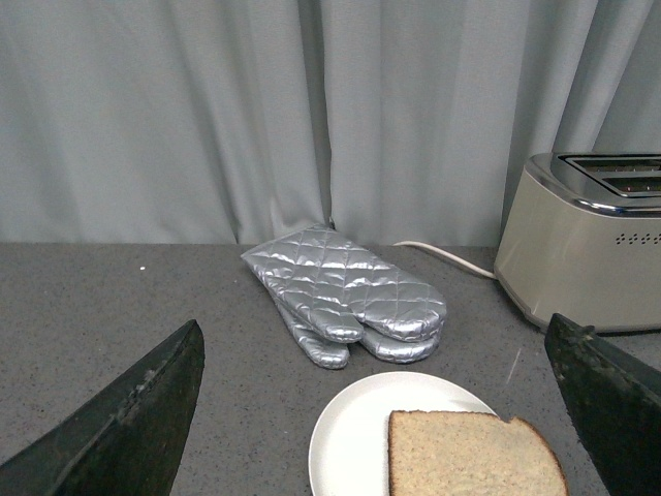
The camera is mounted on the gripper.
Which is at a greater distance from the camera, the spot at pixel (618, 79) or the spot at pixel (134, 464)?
The spot at pixel (618, 79)

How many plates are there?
One plate

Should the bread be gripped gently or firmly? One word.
Gently

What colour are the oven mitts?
Silver grey

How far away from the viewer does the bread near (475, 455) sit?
About 35.4 cm

